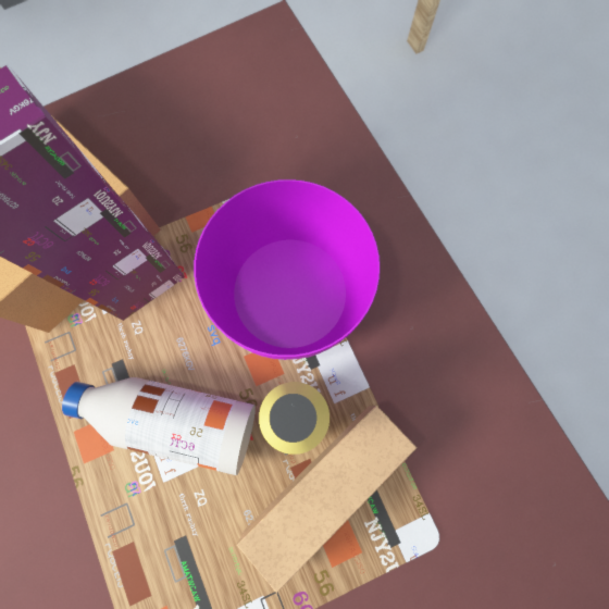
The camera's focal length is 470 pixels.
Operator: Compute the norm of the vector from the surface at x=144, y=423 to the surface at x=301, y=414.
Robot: 0.152 m
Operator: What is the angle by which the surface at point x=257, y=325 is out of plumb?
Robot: 90°
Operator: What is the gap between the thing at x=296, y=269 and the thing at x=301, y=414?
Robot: 0.019 m
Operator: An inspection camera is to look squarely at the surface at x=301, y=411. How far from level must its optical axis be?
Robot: 90°
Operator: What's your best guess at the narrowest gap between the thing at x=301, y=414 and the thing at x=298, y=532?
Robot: 0.013 m
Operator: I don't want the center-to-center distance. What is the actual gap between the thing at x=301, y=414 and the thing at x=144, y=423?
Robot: 0.012 m
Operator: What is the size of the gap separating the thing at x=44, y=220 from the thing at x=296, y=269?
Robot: 0.032 m
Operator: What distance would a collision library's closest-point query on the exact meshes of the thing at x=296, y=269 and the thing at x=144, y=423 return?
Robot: 0.044 m
